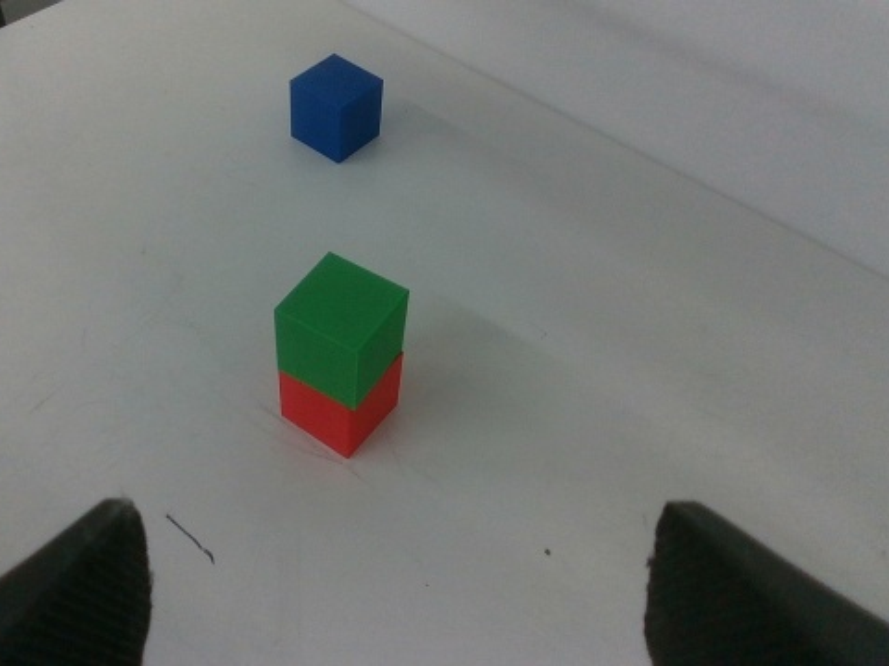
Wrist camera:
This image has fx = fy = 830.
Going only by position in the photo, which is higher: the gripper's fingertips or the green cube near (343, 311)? In the photo, the green cube near (343, 311) appears higher than the gripper's fingertips.
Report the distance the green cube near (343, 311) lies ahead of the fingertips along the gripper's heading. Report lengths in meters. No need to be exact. About 0.29 m.
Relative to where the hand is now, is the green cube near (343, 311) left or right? Going by the photo, left.
